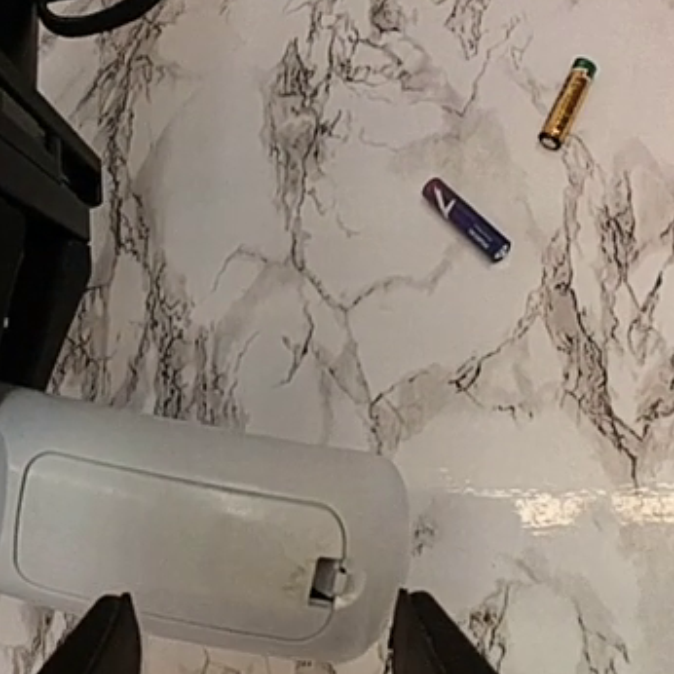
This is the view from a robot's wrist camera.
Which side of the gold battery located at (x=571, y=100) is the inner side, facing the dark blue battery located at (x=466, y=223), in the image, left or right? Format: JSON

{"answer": "left"}

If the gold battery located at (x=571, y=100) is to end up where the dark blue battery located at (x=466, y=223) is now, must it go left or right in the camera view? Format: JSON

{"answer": "left"}

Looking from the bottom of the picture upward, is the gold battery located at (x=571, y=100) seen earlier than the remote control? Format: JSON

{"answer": "no"}

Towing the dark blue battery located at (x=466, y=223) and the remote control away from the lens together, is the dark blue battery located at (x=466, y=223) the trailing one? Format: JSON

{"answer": "no"}

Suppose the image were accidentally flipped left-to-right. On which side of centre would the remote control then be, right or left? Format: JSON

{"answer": "right"}

